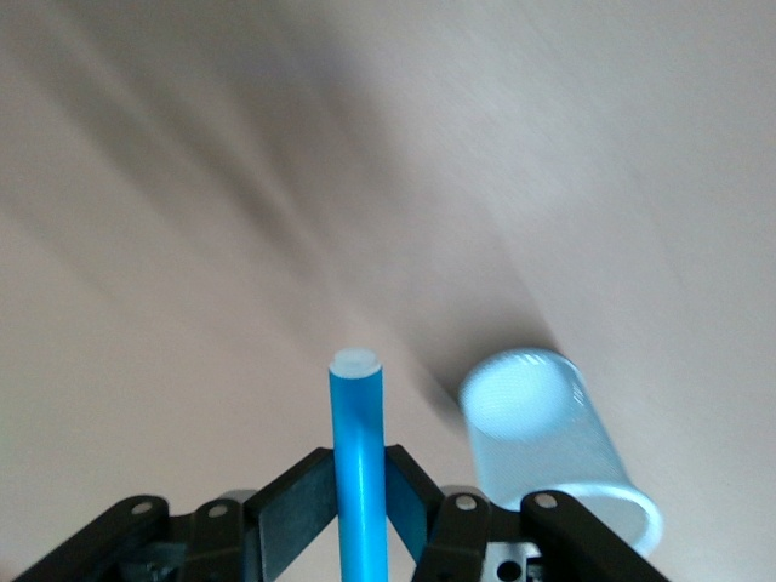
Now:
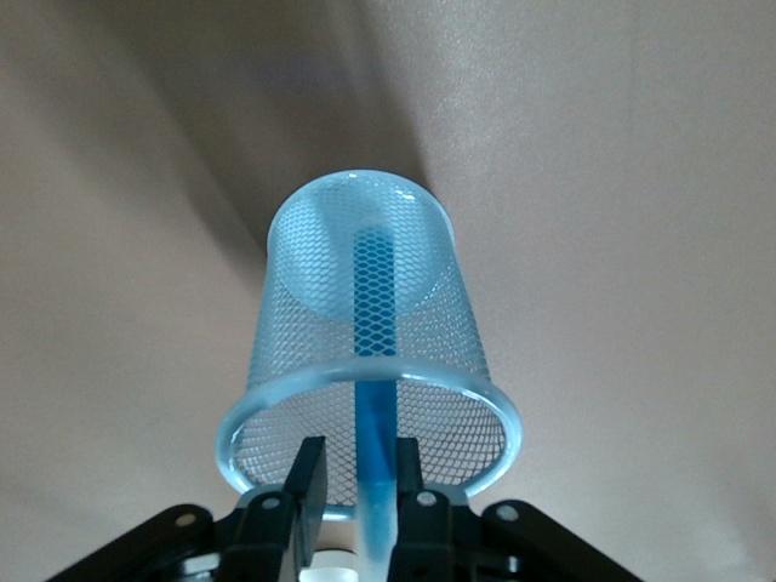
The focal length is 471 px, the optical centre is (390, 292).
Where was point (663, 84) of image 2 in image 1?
[702, 276]
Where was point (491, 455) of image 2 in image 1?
[645, 531]
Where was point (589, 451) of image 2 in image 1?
[742, 519]
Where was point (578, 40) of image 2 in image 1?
[639, 269]
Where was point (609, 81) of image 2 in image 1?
[665, 283]
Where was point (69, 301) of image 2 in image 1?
hidden
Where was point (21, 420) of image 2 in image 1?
hidden
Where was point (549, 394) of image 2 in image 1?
[687, 474]
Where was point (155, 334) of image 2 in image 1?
hidden
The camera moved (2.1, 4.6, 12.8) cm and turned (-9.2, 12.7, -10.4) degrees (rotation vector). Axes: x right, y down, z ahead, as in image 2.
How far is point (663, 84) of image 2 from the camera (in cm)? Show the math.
In image 1: (702, 276)
Lens distortion: small
With the camera's turn undone = (702, 276) rotated by (9.2, -12.7, 10.4) degrees = (576, 248)
Disparity in y = 248 - 84 = 164 px
Pixels from centre = 248 - 292 = -44 px
Depth = (focal length * move down - pixels from centre * move ahead) / disparity = (471 * 4.6 - (-44) * 12.8) / 164 = (2166.6 - (-563.2)) / 164 = 2729.8 / 164 = 16.6 cm
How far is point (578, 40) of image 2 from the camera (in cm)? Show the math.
In image 1: (639, 269)
Lens distortion: small
With the camera's turn undone = (639, 269) rotated by (9.2, -12.7, 10.4) degrees = (527, 231)
Disparity in y = 231 - 40 = 191 px
Pixels from centre = 231 - 292 = -61 px
Depth = (focal length * move down - pixels from centre * move ahead) / disparity = (471 * 4.6 - (-61) * 12.8) / 191 = (2166.6 - (-780.8)) / 191 = 2947.4 / 191 = 15.4 cm
